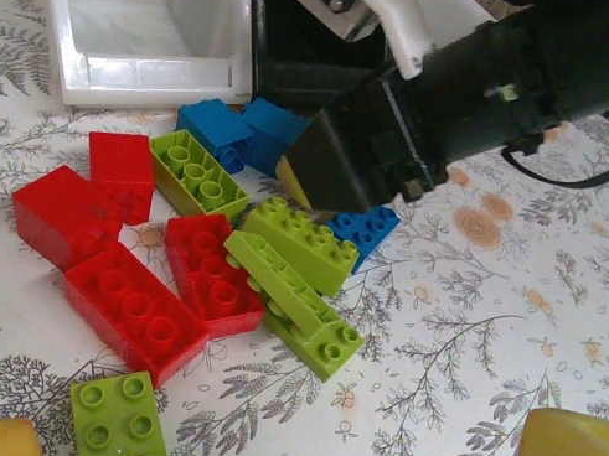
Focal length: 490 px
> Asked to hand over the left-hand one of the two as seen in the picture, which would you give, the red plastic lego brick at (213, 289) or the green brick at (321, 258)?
the red plastic lego brick
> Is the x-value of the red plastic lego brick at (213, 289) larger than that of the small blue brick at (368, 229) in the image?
no
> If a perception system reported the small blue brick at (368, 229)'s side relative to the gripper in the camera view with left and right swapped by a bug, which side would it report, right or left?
left
